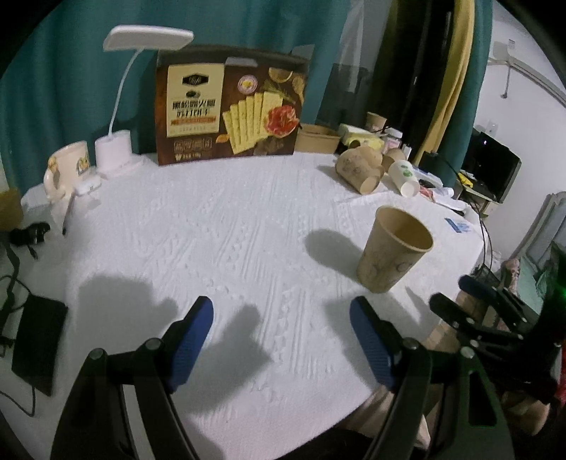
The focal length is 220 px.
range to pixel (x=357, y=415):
5.4 inches
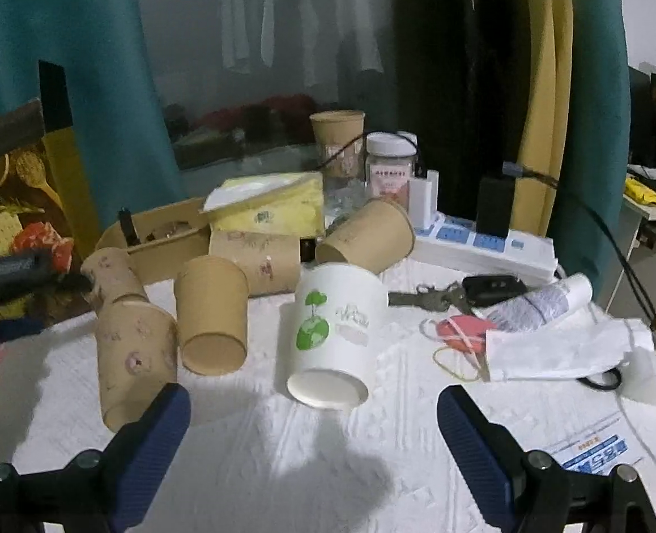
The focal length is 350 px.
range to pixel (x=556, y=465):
2.4 inches
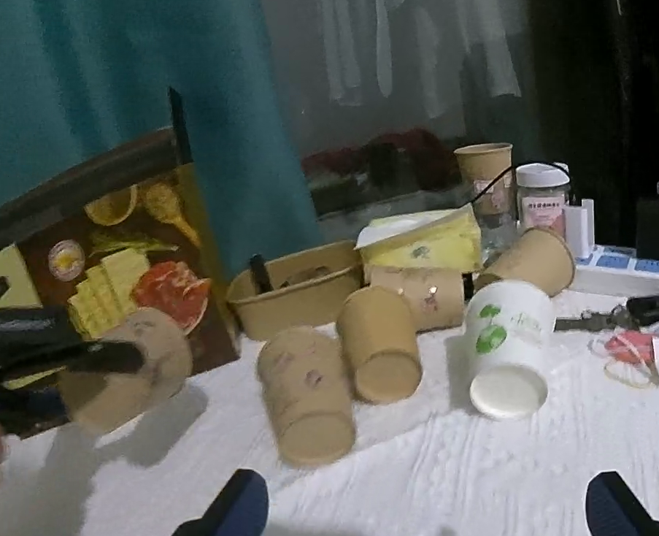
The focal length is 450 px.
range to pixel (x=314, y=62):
44.4 inches
